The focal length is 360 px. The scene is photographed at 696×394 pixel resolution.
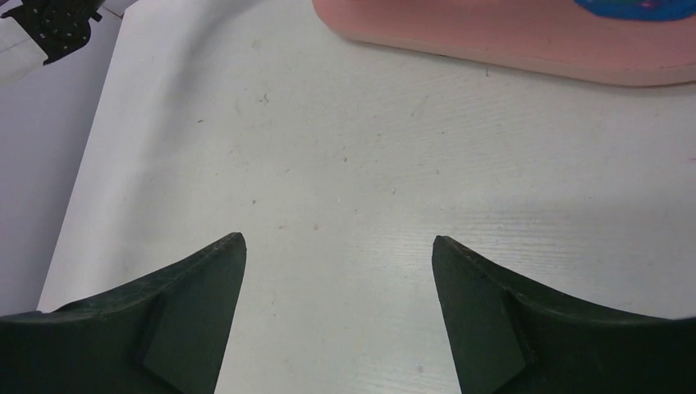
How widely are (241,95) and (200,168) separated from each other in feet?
0.354

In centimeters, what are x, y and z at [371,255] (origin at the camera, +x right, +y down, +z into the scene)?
(2.1, 4.8, 28.8)

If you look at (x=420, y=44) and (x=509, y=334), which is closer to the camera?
(x=509, y=334)

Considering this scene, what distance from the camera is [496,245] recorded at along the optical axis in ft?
0.778

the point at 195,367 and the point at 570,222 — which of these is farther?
the point at 570,222

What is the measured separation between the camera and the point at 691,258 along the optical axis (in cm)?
18.3

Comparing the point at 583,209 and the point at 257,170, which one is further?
the point at 257,170

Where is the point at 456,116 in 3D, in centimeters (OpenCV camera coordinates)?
(8.7, -6.2, 27.8)

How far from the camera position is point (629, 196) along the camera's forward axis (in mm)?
204

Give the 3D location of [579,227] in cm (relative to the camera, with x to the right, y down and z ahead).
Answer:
(14.2, 1.9, 21.3)

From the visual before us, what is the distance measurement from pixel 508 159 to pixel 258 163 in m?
0.258

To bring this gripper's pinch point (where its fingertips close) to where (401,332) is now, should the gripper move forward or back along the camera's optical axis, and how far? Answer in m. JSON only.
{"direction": "forward", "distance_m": 0.108}

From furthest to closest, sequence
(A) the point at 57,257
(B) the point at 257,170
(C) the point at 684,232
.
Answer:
(A) the point at 57,257, (B) the point at 257,170, (C) the point at 684,232

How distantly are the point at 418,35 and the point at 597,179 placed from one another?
0.170 metres

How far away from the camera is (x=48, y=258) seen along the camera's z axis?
685 millimetres

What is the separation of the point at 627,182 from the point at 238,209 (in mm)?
342

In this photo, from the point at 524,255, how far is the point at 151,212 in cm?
47.7

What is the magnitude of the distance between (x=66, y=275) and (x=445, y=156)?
0.671 metres

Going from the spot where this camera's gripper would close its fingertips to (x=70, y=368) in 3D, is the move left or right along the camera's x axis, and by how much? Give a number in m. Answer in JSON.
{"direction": "left", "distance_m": 0.040}

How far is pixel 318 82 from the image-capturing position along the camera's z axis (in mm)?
378

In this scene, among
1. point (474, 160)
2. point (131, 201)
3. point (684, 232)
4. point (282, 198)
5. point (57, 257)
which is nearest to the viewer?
point (684, 232)

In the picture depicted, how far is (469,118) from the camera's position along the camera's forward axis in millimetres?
272

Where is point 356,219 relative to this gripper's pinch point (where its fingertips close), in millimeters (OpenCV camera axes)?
(13, 1, 156)

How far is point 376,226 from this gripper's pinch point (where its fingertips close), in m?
0.146

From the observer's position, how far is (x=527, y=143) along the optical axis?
244 millimetres

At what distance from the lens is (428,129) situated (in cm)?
29.0

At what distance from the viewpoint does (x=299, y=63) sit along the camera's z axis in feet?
1.327
